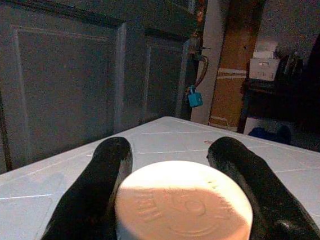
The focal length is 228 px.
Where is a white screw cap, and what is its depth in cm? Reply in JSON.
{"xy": [183, 210], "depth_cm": 6.2}
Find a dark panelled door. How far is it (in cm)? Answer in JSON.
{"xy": [58, 84], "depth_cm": 37.2}
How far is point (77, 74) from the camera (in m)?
0.401
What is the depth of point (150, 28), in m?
0.547
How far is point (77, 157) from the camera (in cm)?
37.7
